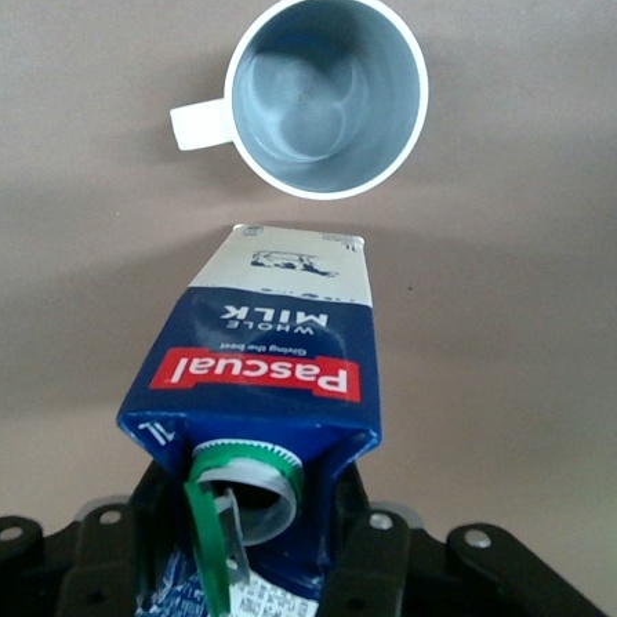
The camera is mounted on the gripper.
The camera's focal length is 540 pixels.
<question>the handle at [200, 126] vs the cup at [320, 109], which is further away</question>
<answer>the cup</answer>
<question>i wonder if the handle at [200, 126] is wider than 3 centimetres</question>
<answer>no</answer>
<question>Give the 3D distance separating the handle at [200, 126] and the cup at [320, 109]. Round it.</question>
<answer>10 centimetres</answer>
